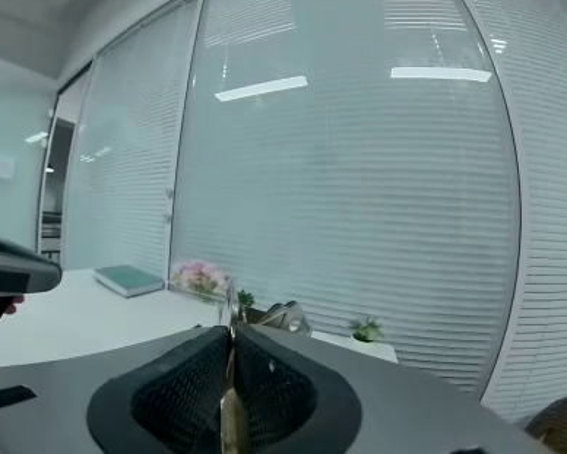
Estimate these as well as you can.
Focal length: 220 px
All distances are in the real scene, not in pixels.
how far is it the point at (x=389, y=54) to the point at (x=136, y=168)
106.0cm
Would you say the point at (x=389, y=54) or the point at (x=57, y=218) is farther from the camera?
the point at (x=57, y=218)
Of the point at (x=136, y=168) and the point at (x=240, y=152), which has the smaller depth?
the point at (x=240, y=152)
